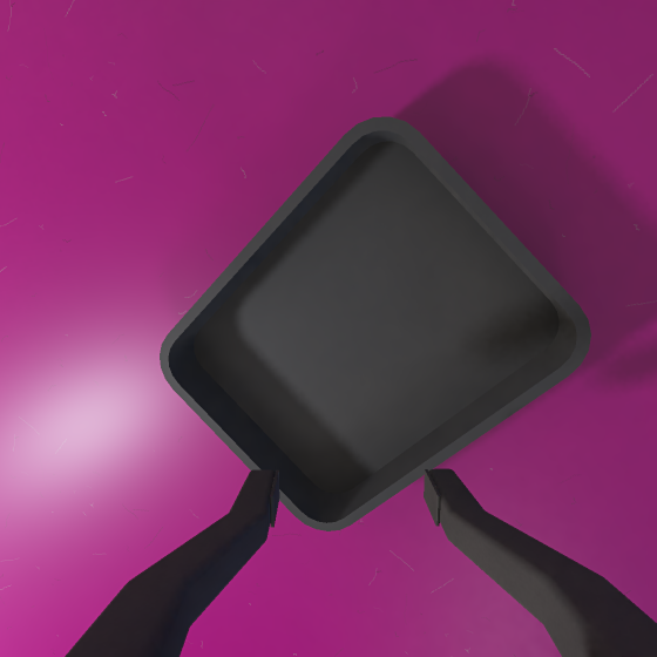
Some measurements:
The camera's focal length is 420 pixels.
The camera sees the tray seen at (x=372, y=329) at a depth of 183 mm.
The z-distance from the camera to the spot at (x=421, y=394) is 185 mm.
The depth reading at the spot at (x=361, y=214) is 172 mm.
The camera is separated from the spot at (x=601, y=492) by 181 mm.
